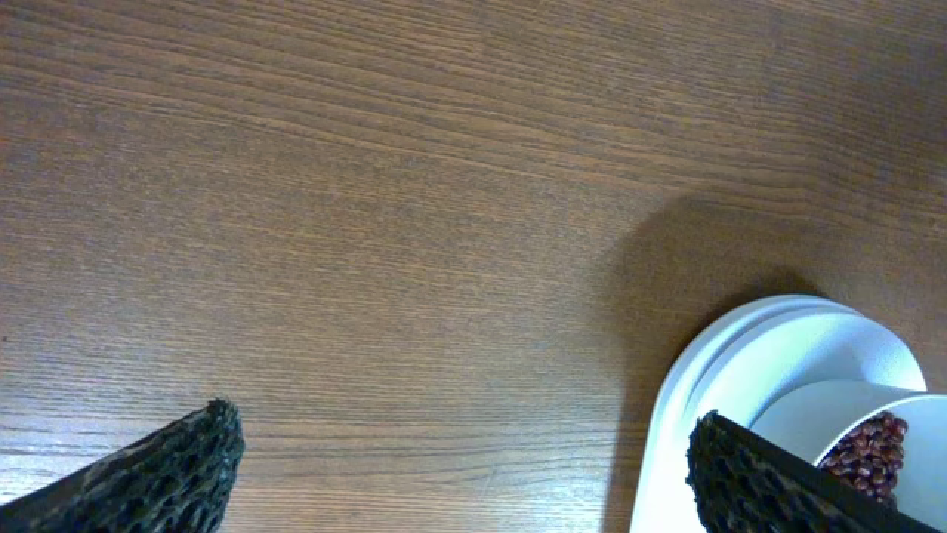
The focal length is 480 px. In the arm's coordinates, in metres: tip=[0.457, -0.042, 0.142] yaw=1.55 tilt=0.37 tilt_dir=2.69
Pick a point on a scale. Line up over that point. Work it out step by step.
Scale: pixel (696, 400)
Spot straight below the gripper: (425, 298)
Error right in the image ≈ 0.132 m
Error up in the image ≈ -0.049 m
Image right, in the arm's axes = (cos(yaw), sin(yaw)) = (cos(1.55), sin(1.55)) = (0.021, 1.000)
Image up, in the arm's axes = (-sin(yaw), cos(yaw)) = (-1.000, 0.021)
Move = error right × image right + error up × image up = 0.132 × (0.021, 1.000) + (-0.049) × (-1.000, 0.021) = (0.052, 0.131) m
Goal = tip + move = (0.457, -0.042) + (0.052, 0.131) = (0.509, 0.089) m
Length of the move = √(0.052² + 0.131²) = 0.141 m
Lined up before the move (within 0.02 m)? 0.141 ≥ 0.02, so no
